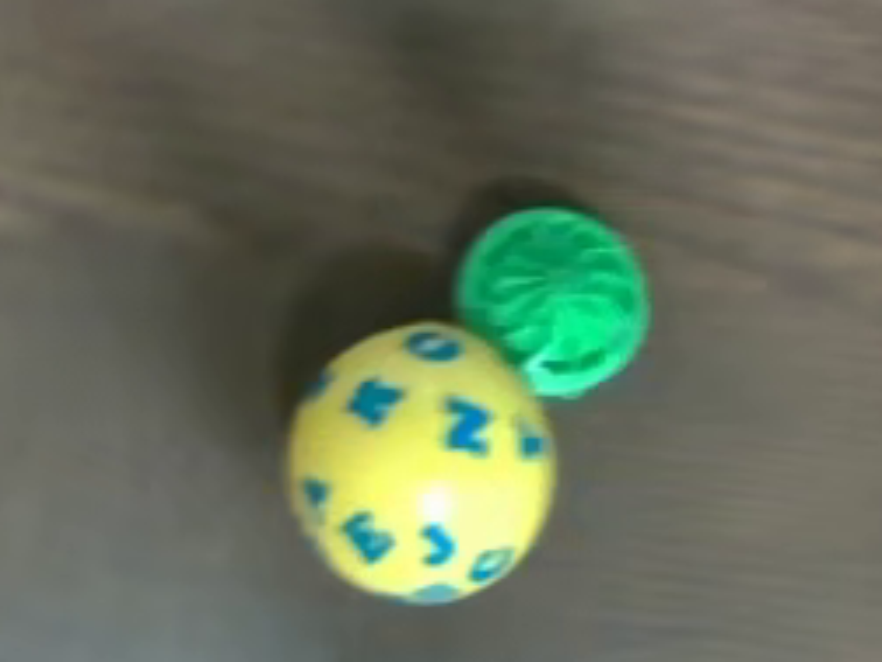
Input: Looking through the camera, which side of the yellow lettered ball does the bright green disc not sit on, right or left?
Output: Left
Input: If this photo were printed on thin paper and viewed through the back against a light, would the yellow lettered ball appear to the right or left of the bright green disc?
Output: Right
